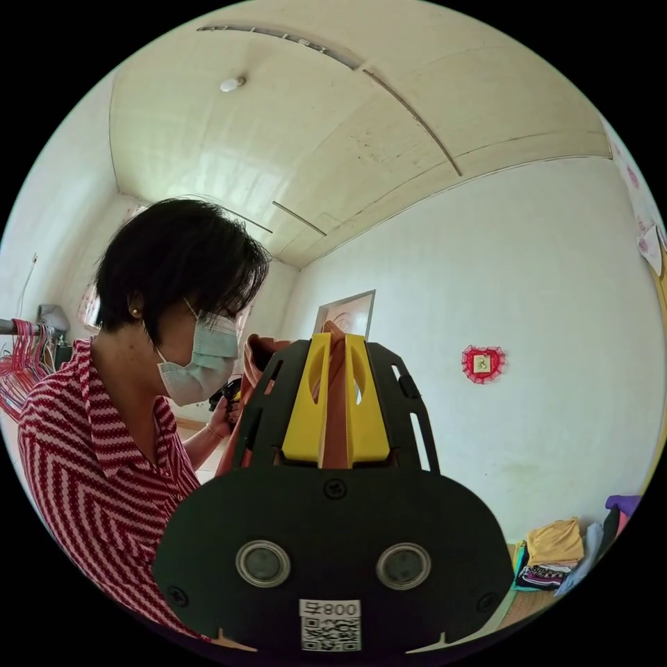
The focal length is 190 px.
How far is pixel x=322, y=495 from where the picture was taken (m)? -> 0.044 meters from the camera.
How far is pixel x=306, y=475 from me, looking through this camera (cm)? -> Approximately 4.8 centimeters.
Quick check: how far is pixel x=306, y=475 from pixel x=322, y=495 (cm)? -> My estimate is 0.7 centimeters.
